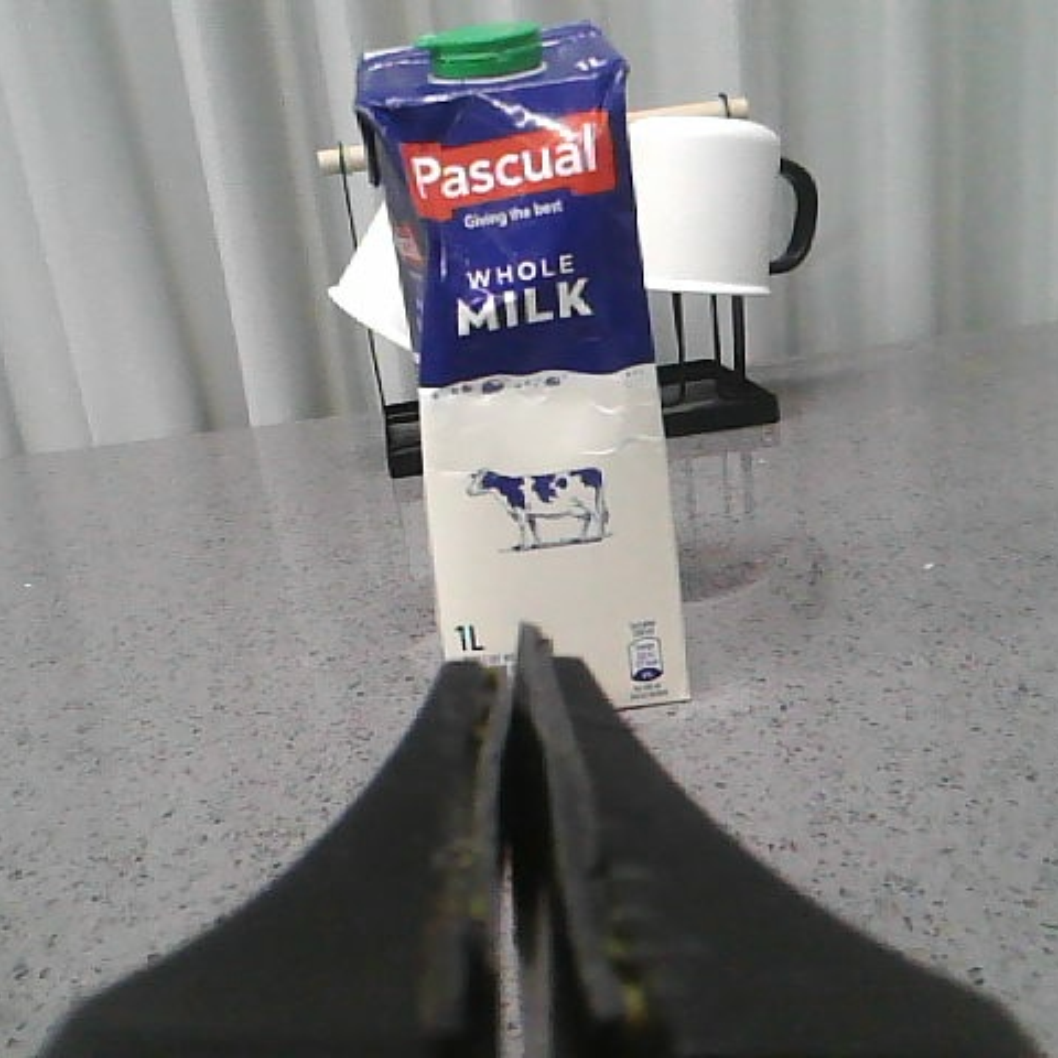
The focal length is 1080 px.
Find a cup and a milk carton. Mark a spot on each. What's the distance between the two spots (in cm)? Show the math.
Cup: at (706, 170), depth ≈ 55.3 cm
Milk carton: at (494, 122), depth ≈ 28.3 cm
Gap in the image plane ≈ 12.3 cm
Depth gap = 55.3 − 28.3 = 27.0 cm
Total distance = √(gap in the image plane² + depth gap²) = √(12.3² + 27.0²) = 29.7 cm
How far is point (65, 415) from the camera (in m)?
0.778
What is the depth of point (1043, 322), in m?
0.791
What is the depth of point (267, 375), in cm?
77.1
